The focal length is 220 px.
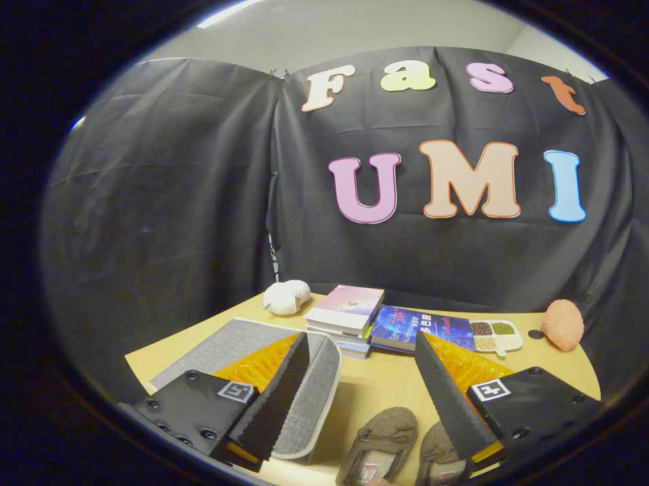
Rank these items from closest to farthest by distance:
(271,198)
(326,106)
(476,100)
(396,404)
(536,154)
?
(396,404)
(536,154)
(476,100)
(326,106)
(271,198)

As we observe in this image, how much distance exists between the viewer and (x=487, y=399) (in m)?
0.044

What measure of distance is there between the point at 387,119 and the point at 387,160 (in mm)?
208

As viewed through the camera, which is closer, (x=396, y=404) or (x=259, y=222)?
(x=396, y=404)

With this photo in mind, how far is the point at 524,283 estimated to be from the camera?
0.562 metres

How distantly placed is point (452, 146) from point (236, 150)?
0.917 m

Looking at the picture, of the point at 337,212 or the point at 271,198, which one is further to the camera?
the point at 271,198

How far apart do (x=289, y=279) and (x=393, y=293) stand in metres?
0.532

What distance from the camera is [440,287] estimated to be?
761 mm

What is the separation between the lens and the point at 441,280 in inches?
29.66

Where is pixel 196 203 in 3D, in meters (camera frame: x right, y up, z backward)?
(-0.533, 0.185, -0.787)

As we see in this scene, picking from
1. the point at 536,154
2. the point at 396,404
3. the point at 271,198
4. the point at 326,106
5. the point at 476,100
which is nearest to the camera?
the point at 396,404

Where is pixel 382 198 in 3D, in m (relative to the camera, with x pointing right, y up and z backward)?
(0.217, 0.199, -0.809)

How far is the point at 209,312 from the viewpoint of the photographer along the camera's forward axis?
80.7 centimetres

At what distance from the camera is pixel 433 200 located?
0.705 m

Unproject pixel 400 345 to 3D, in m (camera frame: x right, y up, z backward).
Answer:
(0.165, -0.273, -0.437)

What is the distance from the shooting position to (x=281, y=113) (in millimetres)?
994

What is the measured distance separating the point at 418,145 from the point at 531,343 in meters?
0.841

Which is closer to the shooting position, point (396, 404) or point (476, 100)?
point (396, 404)

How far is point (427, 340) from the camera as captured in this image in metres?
0.116

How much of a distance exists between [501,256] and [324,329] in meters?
0.669

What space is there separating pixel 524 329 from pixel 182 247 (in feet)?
4.023

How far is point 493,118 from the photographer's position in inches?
19.65
